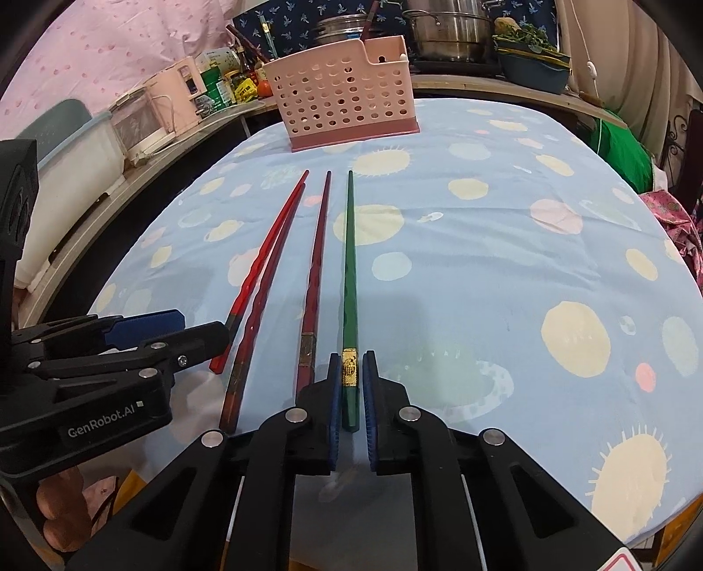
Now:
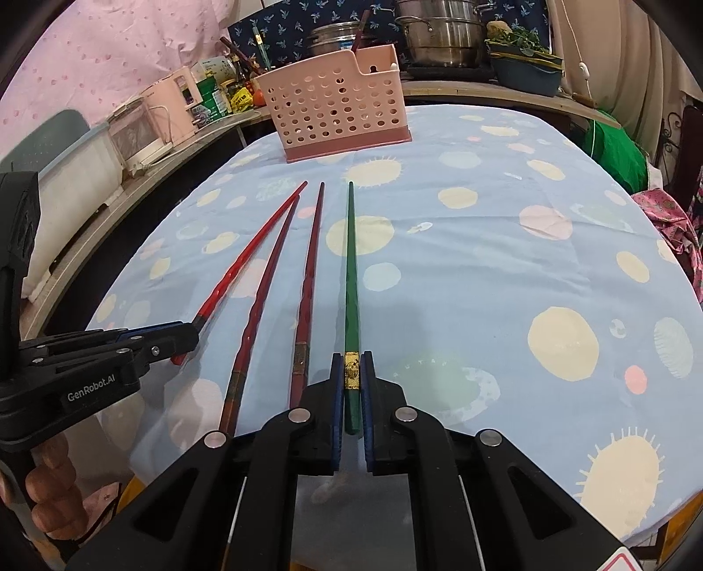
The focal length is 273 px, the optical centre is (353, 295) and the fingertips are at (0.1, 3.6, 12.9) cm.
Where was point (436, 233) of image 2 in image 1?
[447, 223]
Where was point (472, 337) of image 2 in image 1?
[485, 329]
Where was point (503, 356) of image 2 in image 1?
[516, 350]
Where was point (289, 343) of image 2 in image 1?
[295, 334]
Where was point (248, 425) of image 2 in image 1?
[251, 419]
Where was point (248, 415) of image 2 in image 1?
[251, 407]
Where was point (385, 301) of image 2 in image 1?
[394, 291]
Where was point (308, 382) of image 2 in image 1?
[314, 374]
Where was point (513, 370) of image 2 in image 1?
[527, 364]
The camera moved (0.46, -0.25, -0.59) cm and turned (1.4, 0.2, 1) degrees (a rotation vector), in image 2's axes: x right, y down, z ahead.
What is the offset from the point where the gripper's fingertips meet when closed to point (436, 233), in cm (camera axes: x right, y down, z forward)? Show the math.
Same point in image 1: (447, 223)
Lens distortion: small
Without the rotation = (447, 223) rotated by (-1.4, -0.2, -1) degrees = (444, 229)
Parallax in x = 444 - 436 = 8 px, too small to triangulate
Estimated depth: about 18.8 cm
Right of the camera: about 6.0 cm
Down from the camera: about -4.5 cm
From the fingertips = (right, down, depth) - fingertips = (6.0, -4.5, 18.8) - (0.1, 3.6, 12.9) = (5.9, -8.1, 5.9) cm
Between the fingers? no
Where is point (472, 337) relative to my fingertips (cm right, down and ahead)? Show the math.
Same point in image 1: (485, 329)
Lens distortion: too large to triangulate
Estimated depth: about 13.2 cm
Right of the camera: about 6.3 cm
Down from the camera: about 2.2 cm
From the fingertips = (right, down, depth) - fingertips = (6.3, 2.2, 13.2) - (0.1, 3.6, 12.9) = (6.2, -1.4, 0.3) cm
Between the fingers? no
